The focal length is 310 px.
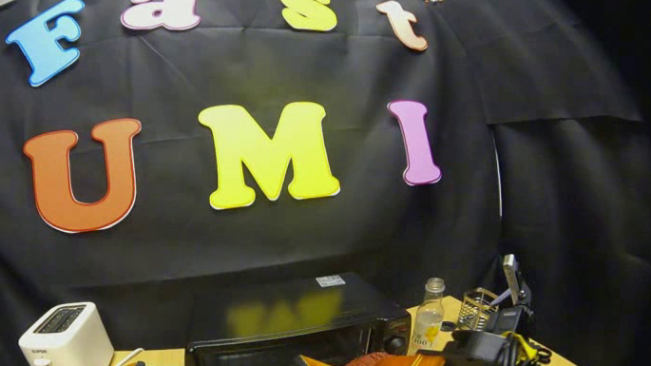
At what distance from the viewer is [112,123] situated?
23.06 inches

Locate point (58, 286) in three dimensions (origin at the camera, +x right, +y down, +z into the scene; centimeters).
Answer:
(-61.1, 26.0, 46.2)

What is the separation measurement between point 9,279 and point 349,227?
0.924 meters

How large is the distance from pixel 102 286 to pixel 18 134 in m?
0.504

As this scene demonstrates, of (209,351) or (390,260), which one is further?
(390,260)

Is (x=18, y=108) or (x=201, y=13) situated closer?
(x=18, y=108)

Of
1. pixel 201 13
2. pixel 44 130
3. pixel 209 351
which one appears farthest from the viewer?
pixel 201 13

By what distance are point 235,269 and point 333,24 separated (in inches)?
35.27

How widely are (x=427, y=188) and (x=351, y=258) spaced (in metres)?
0.349

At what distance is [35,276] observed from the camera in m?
0.435

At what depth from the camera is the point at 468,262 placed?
3.238ft

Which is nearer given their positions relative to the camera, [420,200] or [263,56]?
[263,56]

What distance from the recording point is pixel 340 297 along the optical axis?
467mm

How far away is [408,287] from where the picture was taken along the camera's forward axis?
2.860 ft

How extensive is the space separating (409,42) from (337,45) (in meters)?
0.305

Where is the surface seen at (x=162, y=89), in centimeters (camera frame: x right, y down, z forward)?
(-38.2, -28.7, 65.7)

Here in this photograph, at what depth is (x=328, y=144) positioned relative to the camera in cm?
82.9

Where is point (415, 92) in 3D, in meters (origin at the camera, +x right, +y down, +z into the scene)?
(0.321, -0.343, 0.951)

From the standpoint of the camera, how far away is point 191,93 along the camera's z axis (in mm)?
696

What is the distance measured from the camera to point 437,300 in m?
0.516

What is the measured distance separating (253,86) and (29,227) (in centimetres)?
70.4

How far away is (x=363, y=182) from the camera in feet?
2.749

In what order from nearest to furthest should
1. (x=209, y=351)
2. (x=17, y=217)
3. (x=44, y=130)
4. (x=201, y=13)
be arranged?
1. (x=209, y=351)
2. (x=17, y=217)
3. (x=44, y=130)
4. (x=201, y=13)
